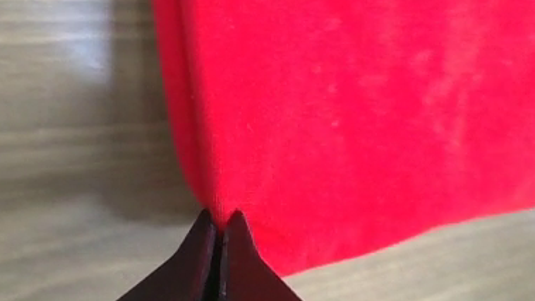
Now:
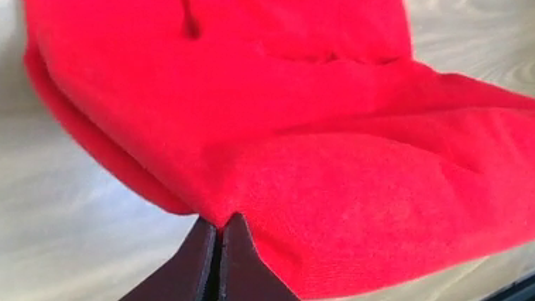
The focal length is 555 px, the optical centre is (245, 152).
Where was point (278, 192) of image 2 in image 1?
moved
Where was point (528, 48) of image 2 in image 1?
out of view
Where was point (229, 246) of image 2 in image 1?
on the gripper
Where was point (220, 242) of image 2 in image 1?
on the gripper
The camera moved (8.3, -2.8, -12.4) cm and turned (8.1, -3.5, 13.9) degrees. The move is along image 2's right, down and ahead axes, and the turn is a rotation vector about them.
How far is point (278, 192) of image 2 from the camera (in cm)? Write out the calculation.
In image 1: it moved, so can't triangulate
Estimated depth ~ 17.0 cm
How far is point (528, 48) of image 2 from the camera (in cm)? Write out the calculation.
In image 1: out of view, so can't triangulate
Estimated depth ~ 46.2 cm
